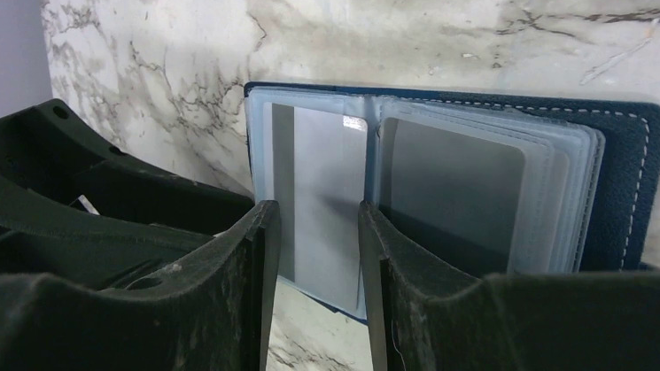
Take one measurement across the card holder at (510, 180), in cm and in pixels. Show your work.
Physical span ~ 14.9 cm
Edges: (256, 197), (649, 217)
Span in pixels = sqrt((649 - 256)**2 + (217 - 197)**2) = 394 px
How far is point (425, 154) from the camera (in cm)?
12.8
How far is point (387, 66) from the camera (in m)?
0.139
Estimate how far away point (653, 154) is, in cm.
9.2
